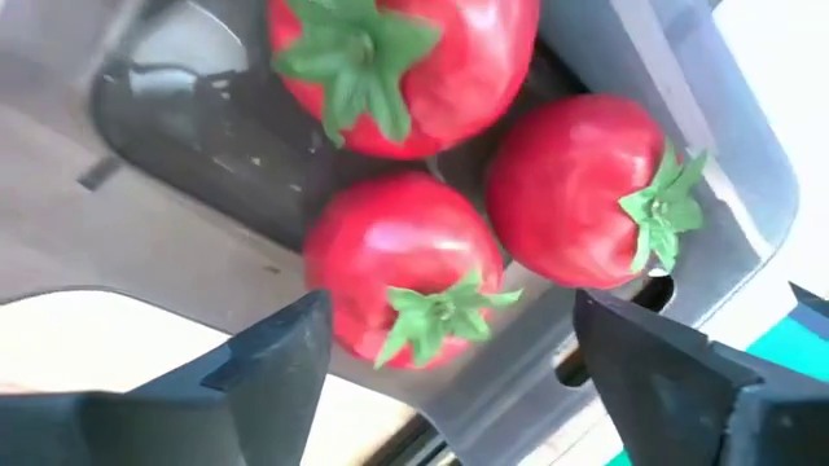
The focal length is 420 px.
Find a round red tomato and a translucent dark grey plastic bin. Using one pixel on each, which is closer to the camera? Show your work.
Round red tomato: pixel (402, 254), depth ≈ 13.1 cm
Translucent dark grey plastic bin: pixel (174, 172), depth ≈ 15.2 cm
Comparison: 13.1 < 15.2
Answer: round red tomato
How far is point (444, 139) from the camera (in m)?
0.12
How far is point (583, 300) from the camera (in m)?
0.10
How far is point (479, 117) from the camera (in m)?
0.11
